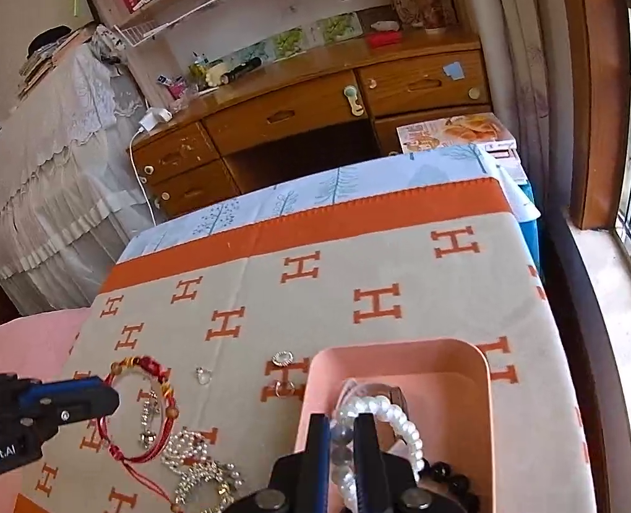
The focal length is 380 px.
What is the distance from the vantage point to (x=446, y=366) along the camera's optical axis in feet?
0.857

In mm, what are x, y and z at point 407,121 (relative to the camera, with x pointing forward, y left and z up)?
(998, -250, 387)

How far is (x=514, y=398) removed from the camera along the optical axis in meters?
0.238

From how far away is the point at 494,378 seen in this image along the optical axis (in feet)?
0.842

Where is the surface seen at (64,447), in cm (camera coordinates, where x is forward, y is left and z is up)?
(37.2, 34.1, -23.0)

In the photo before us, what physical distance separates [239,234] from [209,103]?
0.833 m

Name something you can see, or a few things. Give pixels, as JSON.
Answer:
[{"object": "pearl bracelet", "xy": [388, 419]}]

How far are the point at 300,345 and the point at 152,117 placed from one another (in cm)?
122.2

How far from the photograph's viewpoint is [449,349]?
9.88 inches

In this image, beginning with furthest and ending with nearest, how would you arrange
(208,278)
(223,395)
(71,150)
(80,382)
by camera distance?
(71,150) > (208,278) > (223,395) > (80,382)

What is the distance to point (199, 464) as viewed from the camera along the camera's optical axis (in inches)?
11.47

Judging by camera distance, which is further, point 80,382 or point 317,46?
point 317,46

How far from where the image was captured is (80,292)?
1.631 meters

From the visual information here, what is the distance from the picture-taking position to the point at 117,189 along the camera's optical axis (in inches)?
51.48

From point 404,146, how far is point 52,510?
89.4 centimetres

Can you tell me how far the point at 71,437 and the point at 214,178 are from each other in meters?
1.013

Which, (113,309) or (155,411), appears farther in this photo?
(113,309)

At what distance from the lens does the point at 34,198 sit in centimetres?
137.5
